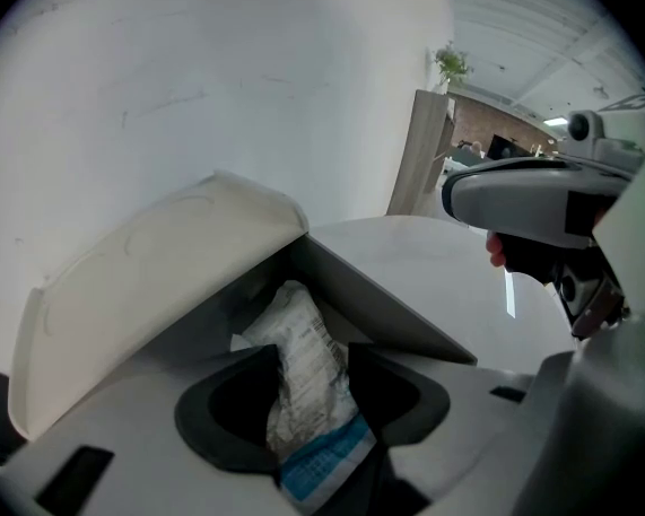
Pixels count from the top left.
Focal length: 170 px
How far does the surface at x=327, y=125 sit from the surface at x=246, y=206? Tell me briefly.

About 0.270 m apart.

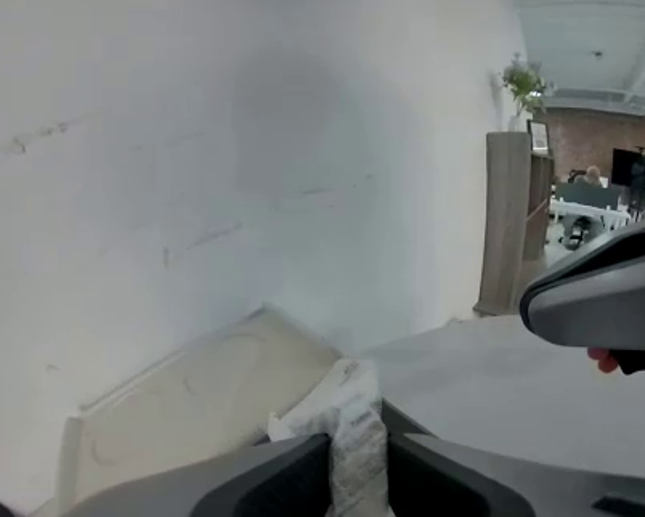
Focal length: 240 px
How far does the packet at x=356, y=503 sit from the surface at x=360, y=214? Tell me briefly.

About 0.355 m apart.

